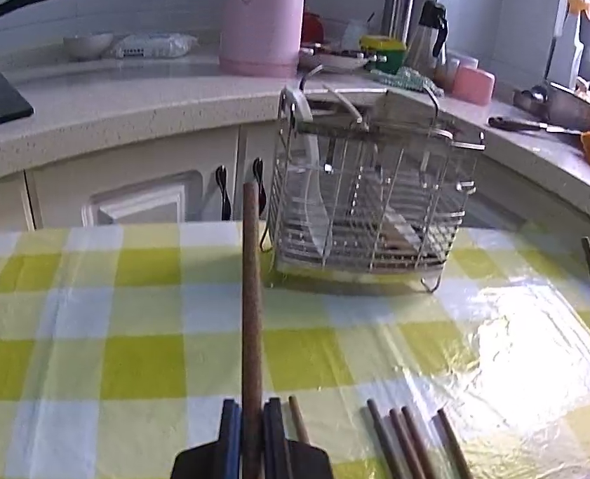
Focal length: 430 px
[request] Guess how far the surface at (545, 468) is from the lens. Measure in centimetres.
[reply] 23.5 centimeters
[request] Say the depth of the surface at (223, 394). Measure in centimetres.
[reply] 26.1 centimeters
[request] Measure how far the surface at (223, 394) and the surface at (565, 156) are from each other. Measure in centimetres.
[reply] 64.0 centimeters
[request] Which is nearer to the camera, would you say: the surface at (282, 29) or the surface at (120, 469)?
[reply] the surface at (120, 469)
